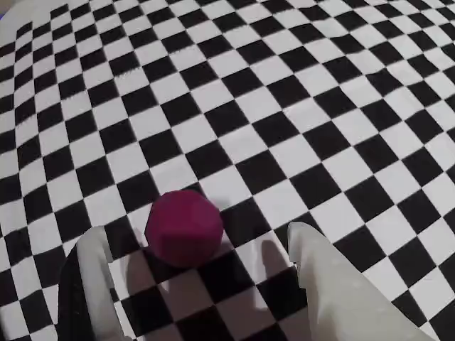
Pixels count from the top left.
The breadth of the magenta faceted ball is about 0.032 m.
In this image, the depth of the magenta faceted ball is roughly 0.154 m.
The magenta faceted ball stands 0.029 m high.
